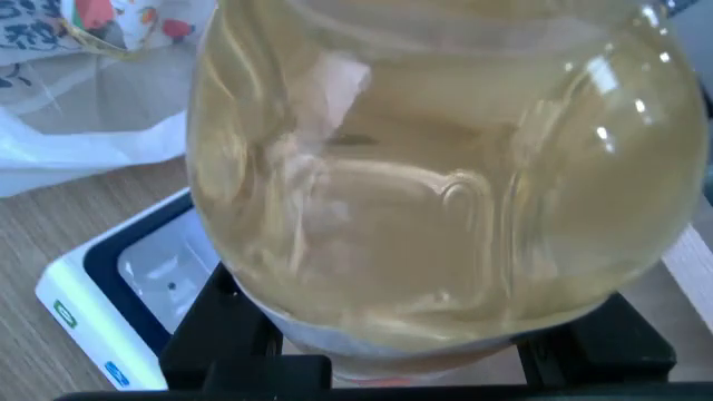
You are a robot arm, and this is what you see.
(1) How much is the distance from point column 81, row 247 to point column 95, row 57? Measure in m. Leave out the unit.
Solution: 0.18
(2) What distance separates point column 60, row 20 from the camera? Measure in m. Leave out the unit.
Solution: 0.29
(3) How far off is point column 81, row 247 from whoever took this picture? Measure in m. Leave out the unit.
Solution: 0.21
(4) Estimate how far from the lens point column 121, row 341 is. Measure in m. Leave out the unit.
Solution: 0.21
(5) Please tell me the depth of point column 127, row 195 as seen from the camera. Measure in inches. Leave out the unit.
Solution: 11
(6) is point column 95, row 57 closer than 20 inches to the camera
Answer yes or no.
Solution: Yes.
